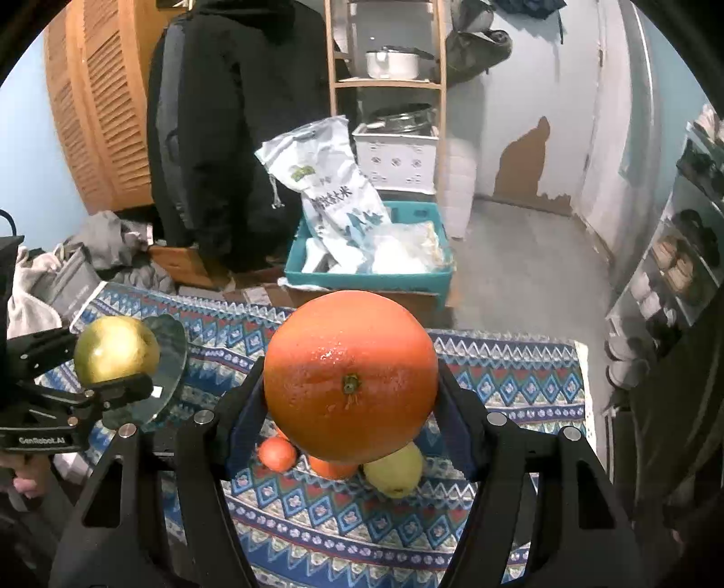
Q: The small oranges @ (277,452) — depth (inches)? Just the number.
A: 11.1
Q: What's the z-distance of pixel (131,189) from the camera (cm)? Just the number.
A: 73.8
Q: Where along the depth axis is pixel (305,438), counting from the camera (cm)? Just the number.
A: 8.1
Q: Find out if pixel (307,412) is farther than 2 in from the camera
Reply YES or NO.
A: YES
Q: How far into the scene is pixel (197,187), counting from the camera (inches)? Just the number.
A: 21.6
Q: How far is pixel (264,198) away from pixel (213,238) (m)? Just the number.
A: 0.167
